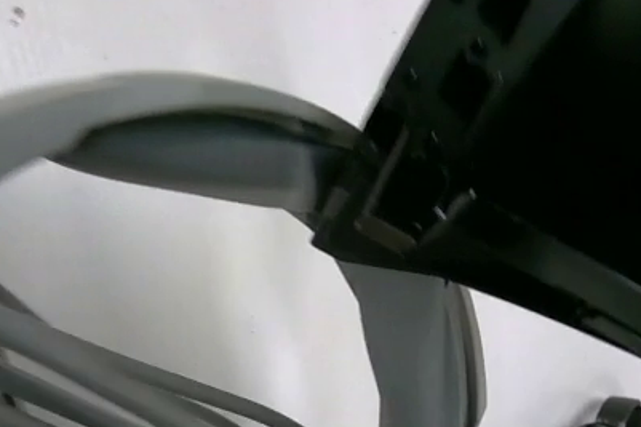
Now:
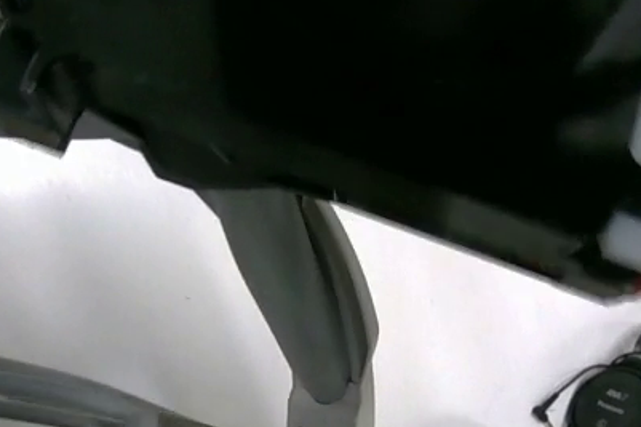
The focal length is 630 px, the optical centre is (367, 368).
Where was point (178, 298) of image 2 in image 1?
[243, 331]
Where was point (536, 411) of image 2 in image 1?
out of view
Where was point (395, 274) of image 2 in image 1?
hidden
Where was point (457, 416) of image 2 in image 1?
out of view
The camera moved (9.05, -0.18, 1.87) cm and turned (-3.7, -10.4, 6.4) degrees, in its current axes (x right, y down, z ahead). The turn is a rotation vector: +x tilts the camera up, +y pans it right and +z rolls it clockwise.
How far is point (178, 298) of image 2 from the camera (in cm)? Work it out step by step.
Same point in image 1: (243, 331)
Lens distortion: small
With the camera's turn undone = (243, 331) rotated by (3.7, 10.4, -6.4) degrees = (353, 299)
Parallax in x = 353 - 178 = 175 px
Pixels from centre = 353 - 367 = -14 px
Depth = (focal length * move right - pixels from centre * move ahead) / parallax = (630 * 9.05 - (-14) * 1.87) / 175 = (5701.5 - (-26.18)) / 175 = 5727.68 / 175 = 32.7 cm
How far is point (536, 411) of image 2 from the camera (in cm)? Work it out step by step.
Same point in image 1: out of view, so can't triangulate
Depth by eye ~ 46.8 cm
